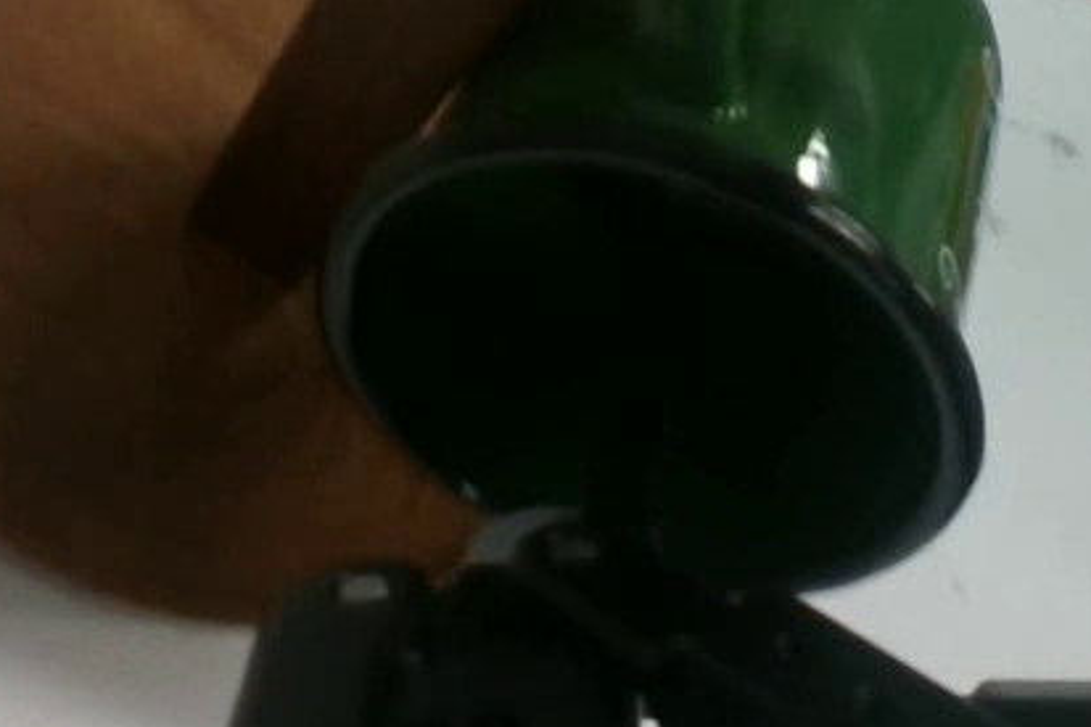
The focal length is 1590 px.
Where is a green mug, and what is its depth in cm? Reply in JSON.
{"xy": [651, 297], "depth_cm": 25.7}
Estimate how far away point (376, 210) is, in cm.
20.0
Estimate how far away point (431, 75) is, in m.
0.224
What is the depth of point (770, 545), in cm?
23.1
